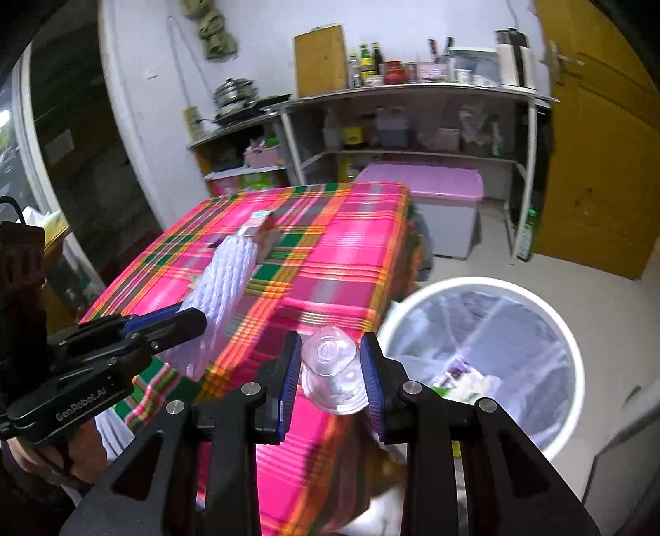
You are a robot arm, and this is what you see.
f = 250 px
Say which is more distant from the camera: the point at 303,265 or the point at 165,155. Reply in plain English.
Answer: the point at 165,155
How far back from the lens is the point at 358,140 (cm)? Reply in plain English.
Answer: 118.0 cm or so.
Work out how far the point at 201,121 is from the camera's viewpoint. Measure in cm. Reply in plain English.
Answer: About 125.5 cm from the camera.
